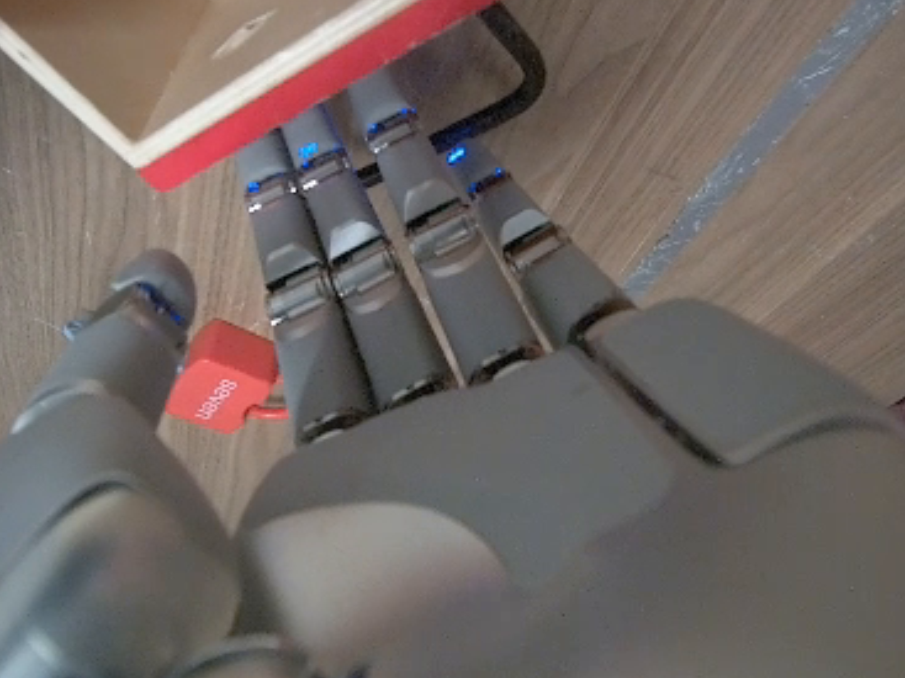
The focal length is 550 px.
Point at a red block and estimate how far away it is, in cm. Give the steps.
Position in the image: (225, 383)
Opposite edges: (215, 430), (254, 337)
Size in the image = sqrt((254 - 215)**2 + (430 - 337)**2) = 101 px
True size ~ 6.4 cm
Distance from the camera = focal length * true size / size in the image = 550 * 6.4 / 101 = 34.9 cm
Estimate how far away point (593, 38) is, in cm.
23.3
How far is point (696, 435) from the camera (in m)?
0.064
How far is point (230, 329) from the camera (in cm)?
32.9
